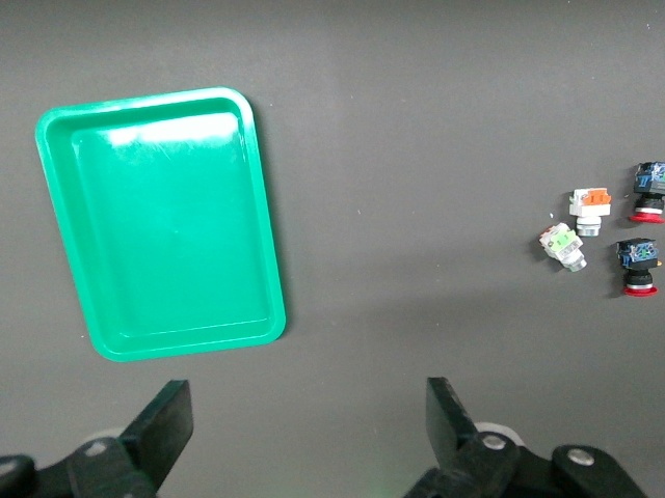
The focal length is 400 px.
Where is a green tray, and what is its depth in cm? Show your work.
Pixel: (156, 178)
Edges: (140, 98), (181, 354)
Apparent span = sqrt((181 - 140)^2 + (354 - 98)^2) = 259 px
Real span ≈ 33.4 cm
Depth = focal length * real span / apparent span = 400 * 33.4 / 259 = 51.6 cm
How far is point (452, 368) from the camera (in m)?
0.592
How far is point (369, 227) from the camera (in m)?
0.544
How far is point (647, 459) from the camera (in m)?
0.634
